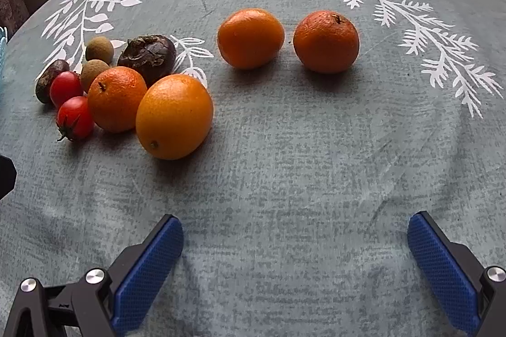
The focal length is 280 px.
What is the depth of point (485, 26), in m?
0.21
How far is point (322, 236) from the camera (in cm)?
10.8
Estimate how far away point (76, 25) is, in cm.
24.2
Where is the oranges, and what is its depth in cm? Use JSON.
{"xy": [250, 37], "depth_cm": 15.1}
